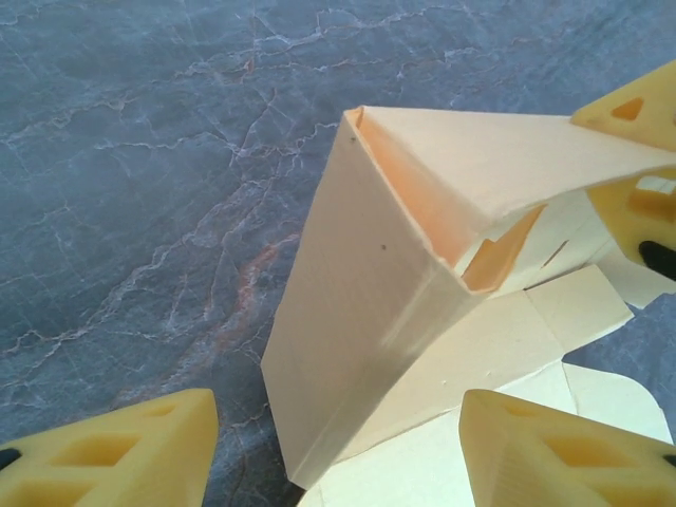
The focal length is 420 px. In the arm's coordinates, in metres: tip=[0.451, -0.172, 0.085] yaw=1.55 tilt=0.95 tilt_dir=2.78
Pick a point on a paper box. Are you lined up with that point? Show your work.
Paper box: pixel (359, 318)
Going straight down, the gripper lands at: (259, 420)
Gap right in the image ~ -0.004 m
Gap up in the image ~ 0.015 m
Image right, in the arm's axes = (cos(yaw), sin(yaw)) = (cos(1.55), sin(1.55)) = (0.021, 1.000)
Image up, in the arm's axes = (-sin(yaw), cos(yaw)) = (-1.000, 0.021)
Move = gap right * image right + gap up * image up = -0.004 * (0.021, 1.000) + 0.015 * (-1.000, 0.021) = (-0.015, -0.004) m
Target = tip + move = (0.451, -0.172) + (-0.015, -0.004) = (0.436, -0.176) m
Distance to move = sqrt((-0.015)**2 + (-0.004)**2) = 0.016 m
Lined up (within 0.02 m)? 0.016 < 0.02, so yes
